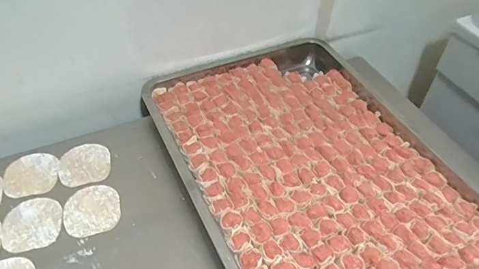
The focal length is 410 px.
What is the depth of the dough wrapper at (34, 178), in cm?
65.2
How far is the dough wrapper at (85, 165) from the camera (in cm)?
67.0
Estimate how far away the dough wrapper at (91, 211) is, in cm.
61.0
